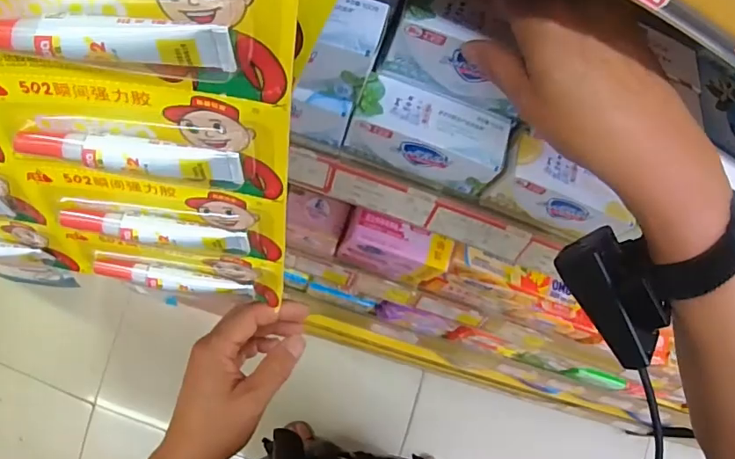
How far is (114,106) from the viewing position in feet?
0.521

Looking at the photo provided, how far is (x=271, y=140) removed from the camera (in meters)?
0.169

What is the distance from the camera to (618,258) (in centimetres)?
24.7

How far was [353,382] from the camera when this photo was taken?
3.943ft

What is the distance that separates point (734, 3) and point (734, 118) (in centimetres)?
20.4

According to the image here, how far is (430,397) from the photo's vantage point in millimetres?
1279

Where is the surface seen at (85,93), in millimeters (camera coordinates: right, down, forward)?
(-91, -47, 155)

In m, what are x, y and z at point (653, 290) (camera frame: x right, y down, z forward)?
(0.135, 0.026, 0.228)

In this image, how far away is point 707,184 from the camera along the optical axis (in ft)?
0.662

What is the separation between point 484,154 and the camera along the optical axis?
0.331 meters

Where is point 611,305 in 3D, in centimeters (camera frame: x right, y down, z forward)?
(11.9, 3.5, 24.2)

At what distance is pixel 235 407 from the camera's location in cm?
32.5

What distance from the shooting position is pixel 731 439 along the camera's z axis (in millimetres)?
229
